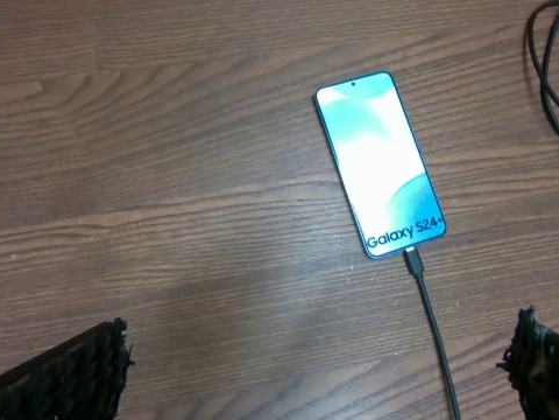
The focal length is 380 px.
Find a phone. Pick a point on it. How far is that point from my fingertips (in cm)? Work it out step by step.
Where the fingertips would meet: pixel (303, 345), depth ≈ 9.5 cm
Phone: pixel (384, 176), depth ≈ 33.0 cm
Ahead = object depth - fingertip depth = 33.0 - 9.5 = 23.5 cm
Right of the fingertips ≈ 6.8 cm
Down from the fingertips ≈ -6.3 cm
Straight-line distance = √(ahead² + right² + down²) = √(23.5² + 6.8² + (-6.3)²) = 25.3 cm
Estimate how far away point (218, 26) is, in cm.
34.4
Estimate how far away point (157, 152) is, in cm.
32.2
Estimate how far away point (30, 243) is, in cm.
30.2
